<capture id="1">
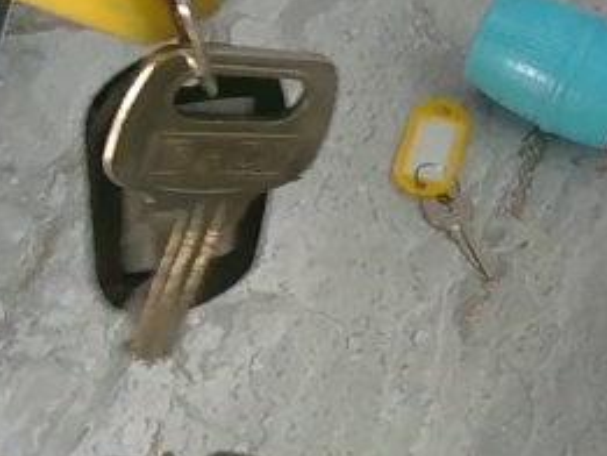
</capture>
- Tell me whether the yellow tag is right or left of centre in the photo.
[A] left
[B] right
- [B]
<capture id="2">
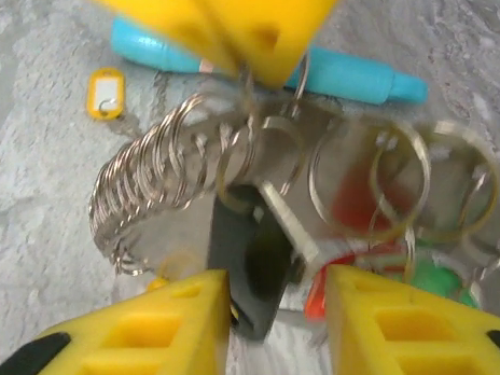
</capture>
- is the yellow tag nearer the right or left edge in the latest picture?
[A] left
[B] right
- [A]
